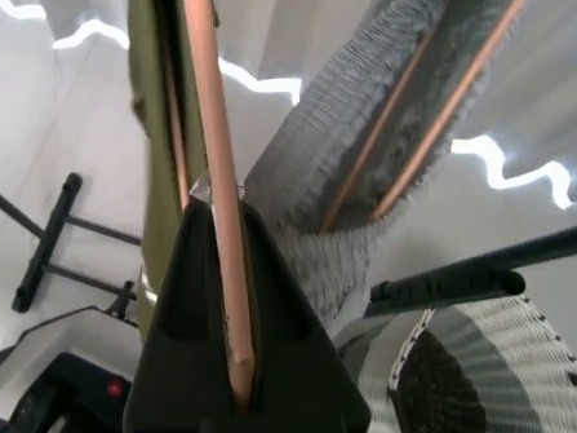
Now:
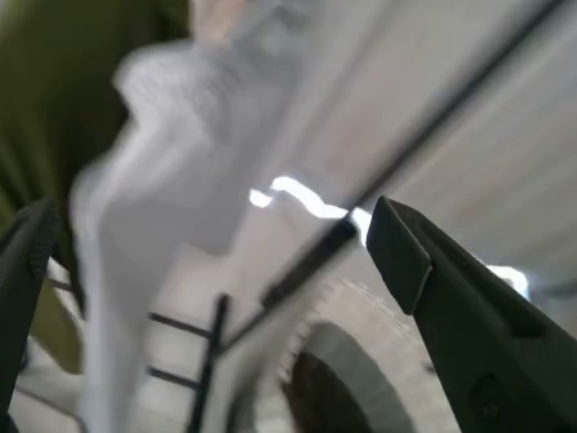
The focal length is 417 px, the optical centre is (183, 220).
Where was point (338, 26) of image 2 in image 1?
out of view
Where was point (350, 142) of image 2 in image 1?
[488, 67]
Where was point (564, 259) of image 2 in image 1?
out of view
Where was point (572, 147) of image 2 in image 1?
out of view
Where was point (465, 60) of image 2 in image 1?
out of view
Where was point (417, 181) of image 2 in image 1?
out of view
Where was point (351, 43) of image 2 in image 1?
out of view
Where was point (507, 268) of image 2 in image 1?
out of view
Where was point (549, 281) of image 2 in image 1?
out of view
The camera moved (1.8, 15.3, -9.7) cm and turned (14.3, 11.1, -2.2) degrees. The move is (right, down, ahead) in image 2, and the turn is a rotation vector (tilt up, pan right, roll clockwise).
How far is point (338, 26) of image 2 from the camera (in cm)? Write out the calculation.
Match in image 1: out of view, so can't triangulate
Estimated depth ≈ 92.1 cm
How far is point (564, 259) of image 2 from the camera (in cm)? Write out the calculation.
Match in image 1: out of view, so can't triangulate
Estimated depth ≈ 132.2 cm
